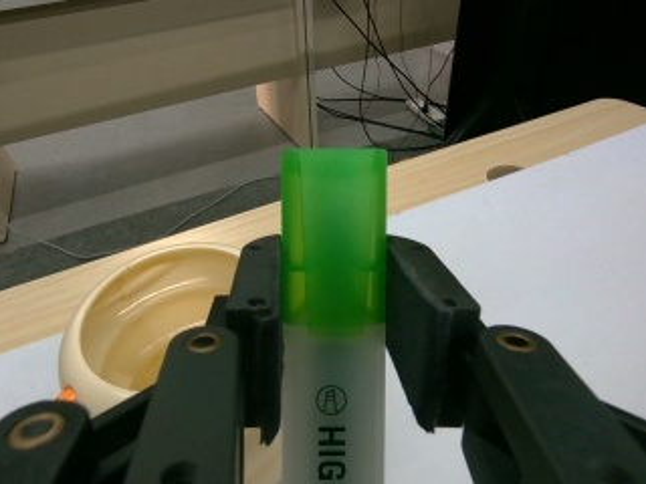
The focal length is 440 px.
<question>What's the z-distance of the bowl located at (x=142, y=311) from the camera? Reply in plain English.</question>
<answer>The bowl located at (x=142, y=311) sits about 22.1 centimeters away.</answer>
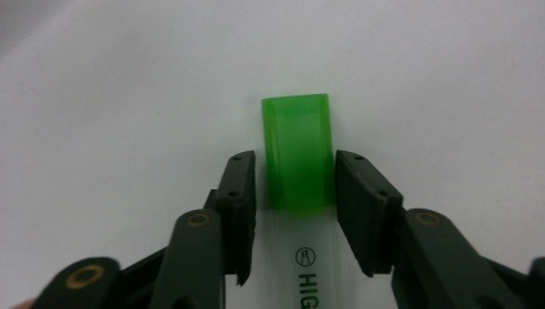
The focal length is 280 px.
<question>What's the z-distance of the highlighter located at (x=298, y=193) from the camera? Reply in plain English.</question>
<answer>The highlighter located at (x=298, y=193) sits about 9.3 centimeters away.</answer>
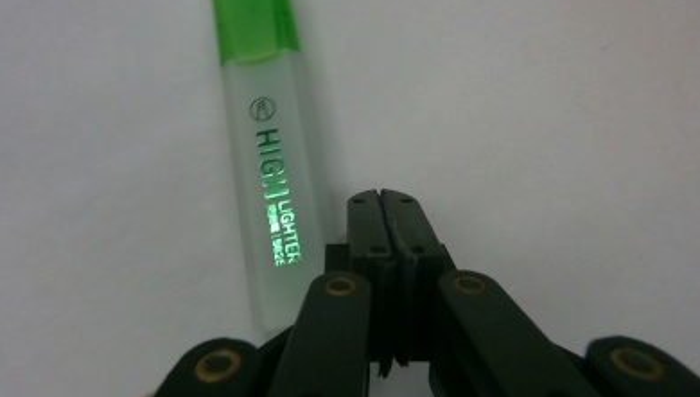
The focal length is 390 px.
<question>What's the z-distance of the highlighter located at (x=266, y=180) from the camera? Reply in plain English.</question>
<answer>The highlighter located at (x=266, y=180) sits about 11.8 centimeters away.</answer>
